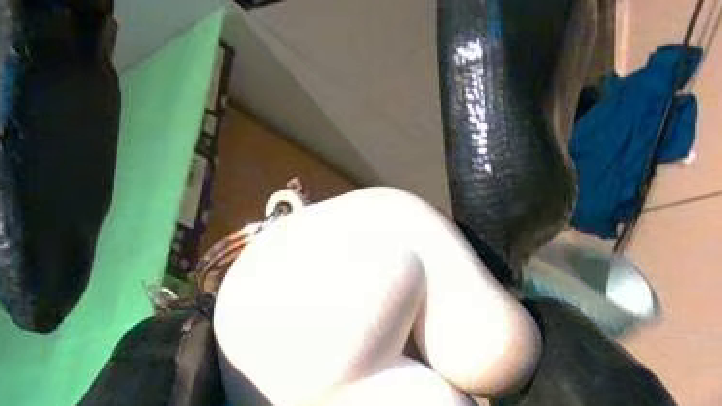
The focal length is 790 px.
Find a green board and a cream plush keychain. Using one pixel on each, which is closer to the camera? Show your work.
Green board: pixel (10, 381), depth ≈ 79.0 cm
Cream plush keychain: pixel (357, 276), depth ≈ 8.3 cm
Compare the depths: 8.3 < 79.0
Closer: cream plush keychain
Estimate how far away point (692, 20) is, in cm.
107.1
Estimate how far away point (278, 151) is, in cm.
89.2
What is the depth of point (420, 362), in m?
0.087
